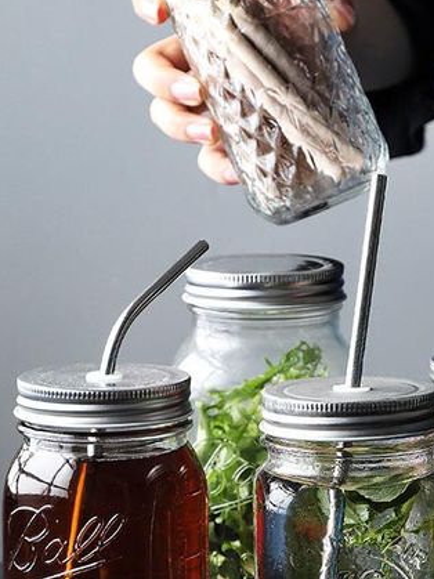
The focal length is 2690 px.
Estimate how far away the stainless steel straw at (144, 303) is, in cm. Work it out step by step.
Endpoints: (202, 239), (98, 380)
Real size ~ 7.1 cm
Size in the image = sqrt((202 - 98)**2 + (380 - 239)**2) = 175 px
Depth = focal length * real size / size in the image = 2690 * 7.1 / 175 = 109.1 cm
